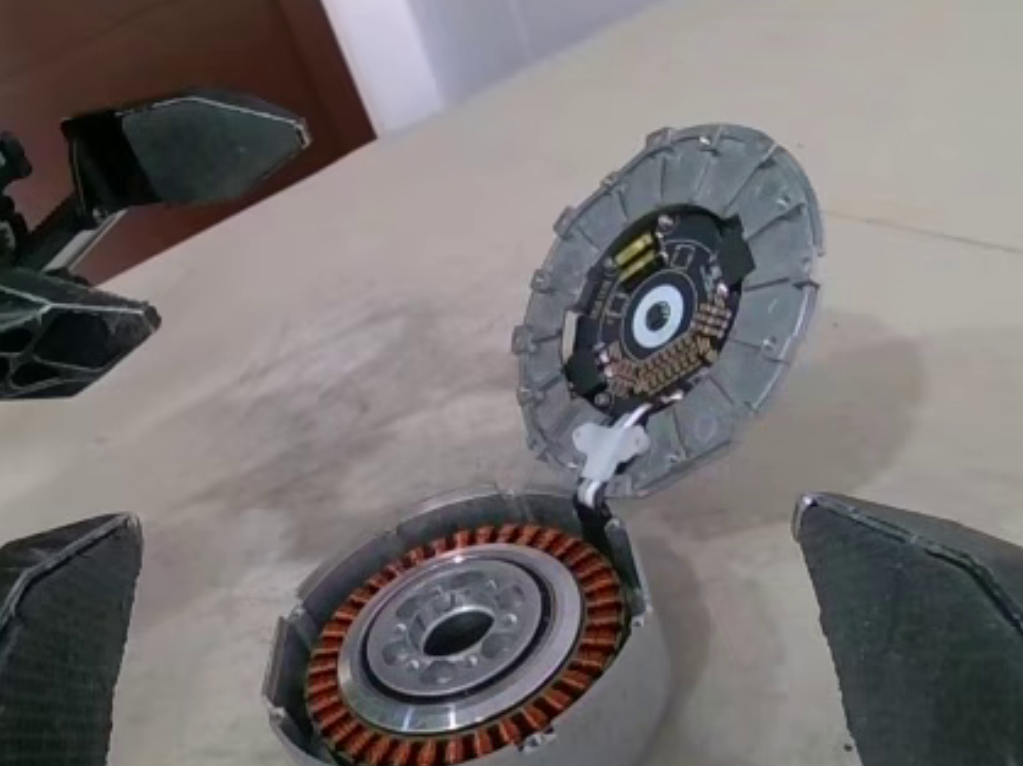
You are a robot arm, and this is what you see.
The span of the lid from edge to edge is 7.5 cm.
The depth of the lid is 18.9 cm.
